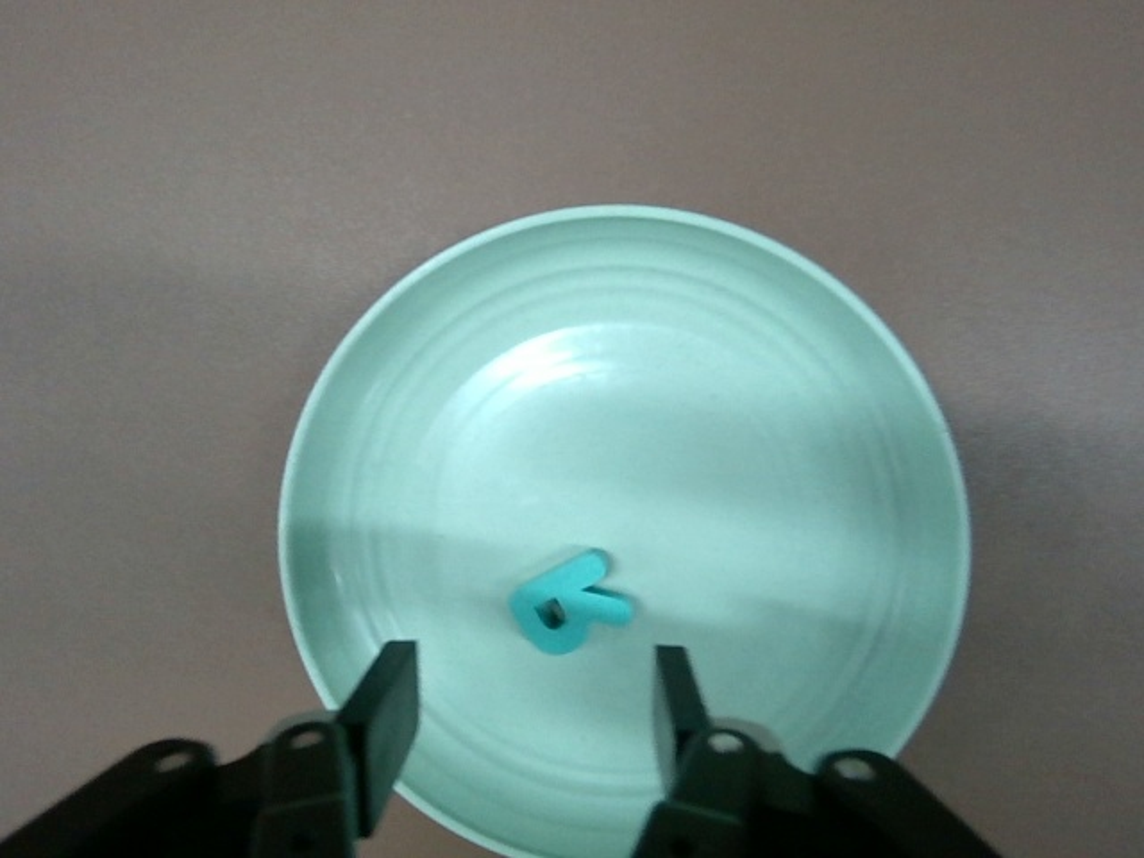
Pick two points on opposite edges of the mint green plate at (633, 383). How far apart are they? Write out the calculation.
Physical span ≈ 19.8 cm
Edges: (298, 640), (933, 399)
Span in the image = √((933 - 298)² + (640 - 399)²) = 679 px
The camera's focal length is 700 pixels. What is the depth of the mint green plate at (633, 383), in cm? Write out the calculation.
Distance = focal length · physical span / span in the image = 700 · 19.8 / 679 = 20.4 cm
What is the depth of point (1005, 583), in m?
0.217
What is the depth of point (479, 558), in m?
0.226
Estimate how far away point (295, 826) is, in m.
0.086
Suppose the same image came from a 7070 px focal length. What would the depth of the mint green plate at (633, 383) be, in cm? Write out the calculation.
Distance = focal length · physical span / span in the image = 7070 · 19.8 / 679 = 206.2 cm
